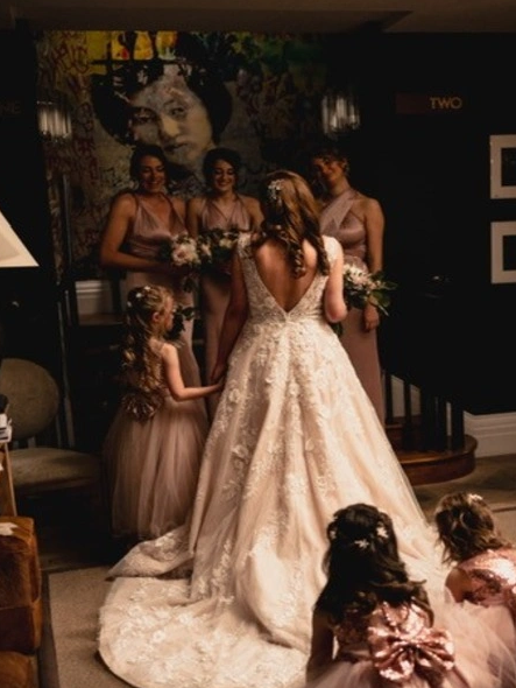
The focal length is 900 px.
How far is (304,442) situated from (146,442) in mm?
780

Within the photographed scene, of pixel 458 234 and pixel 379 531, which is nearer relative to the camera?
pixel 379 531

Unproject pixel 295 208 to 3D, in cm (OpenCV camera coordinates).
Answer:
(15, -53, 357)

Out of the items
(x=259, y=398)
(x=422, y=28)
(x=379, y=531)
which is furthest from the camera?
(x=422, y=28)

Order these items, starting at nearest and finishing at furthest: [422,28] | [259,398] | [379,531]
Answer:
[379,531], [259,398], [422,28]

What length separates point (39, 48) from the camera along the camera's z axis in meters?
6.40

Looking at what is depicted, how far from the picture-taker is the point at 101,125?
21.3ft

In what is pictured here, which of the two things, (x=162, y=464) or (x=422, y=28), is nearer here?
(x=162, y=464)

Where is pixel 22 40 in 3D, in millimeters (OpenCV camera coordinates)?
(-1425, -1838, 5582)

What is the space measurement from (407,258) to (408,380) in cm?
104

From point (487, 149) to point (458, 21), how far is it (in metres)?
0.82

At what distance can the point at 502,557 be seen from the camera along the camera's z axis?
102 inches

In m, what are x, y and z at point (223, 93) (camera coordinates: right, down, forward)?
(-0.25, -1.82, 6.64)

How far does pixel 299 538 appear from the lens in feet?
11.6

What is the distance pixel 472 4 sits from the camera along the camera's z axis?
5.19m

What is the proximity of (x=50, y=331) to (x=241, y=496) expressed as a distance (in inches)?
104

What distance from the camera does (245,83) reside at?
6.65 meters

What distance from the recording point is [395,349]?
22.7 ft

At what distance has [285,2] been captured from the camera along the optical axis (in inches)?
203

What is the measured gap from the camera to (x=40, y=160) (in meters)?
5.65

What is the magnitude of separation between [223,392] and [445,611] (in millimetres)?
1682

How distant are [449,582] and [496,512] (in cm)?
208

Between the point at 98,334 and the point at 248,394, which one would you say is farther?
the point at 98,334
